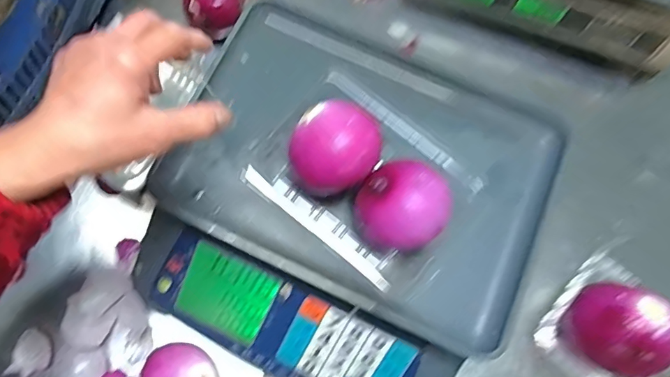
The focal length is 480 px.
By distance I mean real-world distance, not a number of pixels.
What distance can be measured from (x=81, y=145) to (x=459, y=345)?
0.33 metres

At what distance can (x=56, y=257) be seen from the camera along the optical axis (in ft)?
1.59

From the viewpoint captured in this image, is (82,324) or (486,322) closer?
(486,322)

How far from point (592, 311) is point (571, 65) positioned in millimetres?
324

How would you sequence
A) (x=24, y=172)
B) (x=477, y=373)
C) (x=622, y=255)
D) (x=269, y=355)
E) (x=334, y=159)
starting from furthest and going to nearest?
(x=622, y=255) > (x=477, y=373) > (x=269, y=355) > (x=334, y=159) > (x=24, y=172)

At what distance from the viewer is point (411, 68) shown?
49.6 cm

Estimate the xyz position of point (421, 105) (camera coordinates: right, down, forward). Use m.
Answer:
(0.080, -0.080, 0.480)

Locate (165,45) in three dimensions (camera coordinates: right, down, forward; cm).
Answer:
(-10.6, -8.9, 28.5)

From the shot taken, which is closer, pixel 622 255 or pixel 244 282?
pixel 244 282

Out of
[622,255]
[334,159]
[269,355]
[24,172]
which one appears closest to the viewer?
[24,172]

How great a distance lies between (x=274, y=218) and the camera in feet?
1.40

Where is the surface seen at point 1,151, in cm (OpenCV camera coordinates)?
(-19.3, -2.1, 25.1)

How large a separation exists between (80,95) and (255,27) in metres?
0.24

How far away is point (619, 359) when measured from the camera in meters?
0.50

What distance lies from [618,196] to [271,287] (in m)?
0.41

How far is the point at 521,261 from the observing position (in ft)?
1.43

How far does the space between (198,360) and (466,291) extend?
0.25m

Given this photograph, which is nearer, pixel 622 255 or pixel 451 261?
pixel 451 261

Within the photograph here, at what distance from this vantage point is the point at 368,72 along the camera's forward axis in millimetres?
478

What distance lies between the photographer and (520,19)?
2.061 feet

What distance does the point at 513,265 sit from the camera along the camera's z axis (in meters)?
0.43

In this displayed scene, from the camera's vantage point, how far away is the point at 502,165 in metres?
0.47

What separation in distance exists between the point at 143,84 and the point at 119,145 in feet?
0.13
